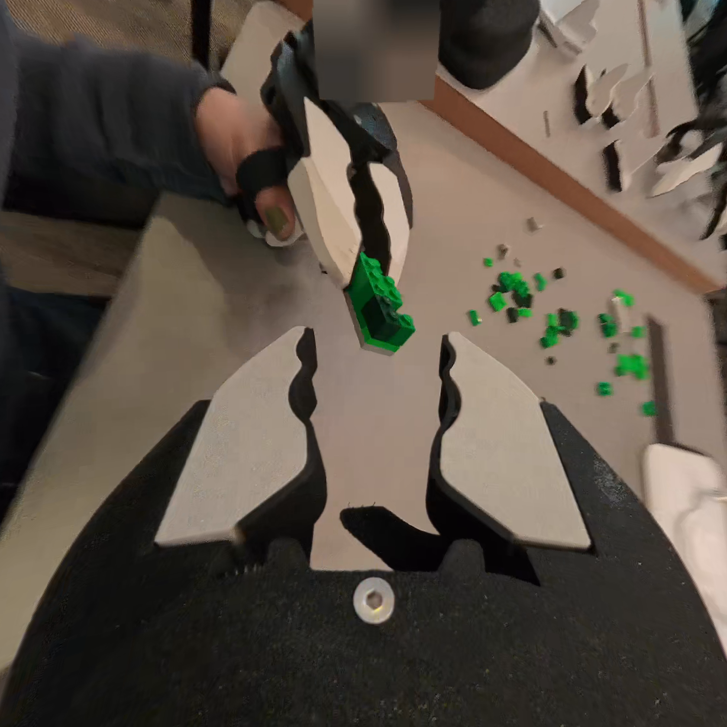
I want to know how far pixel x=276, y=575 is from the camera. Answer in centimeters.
5.3 centimeters

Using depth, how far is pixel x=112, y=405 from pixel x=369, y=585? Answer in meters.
0.212 meters

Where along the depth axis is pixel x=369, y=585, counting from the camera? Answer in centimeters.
5.2 centimeters

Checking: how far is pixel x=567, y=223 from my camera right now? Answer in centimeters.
43.9 centimeters

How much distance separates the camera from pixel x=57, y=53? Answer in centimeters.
19.7 centimeters

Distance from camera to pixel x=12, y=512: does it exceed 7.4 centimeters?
Yes

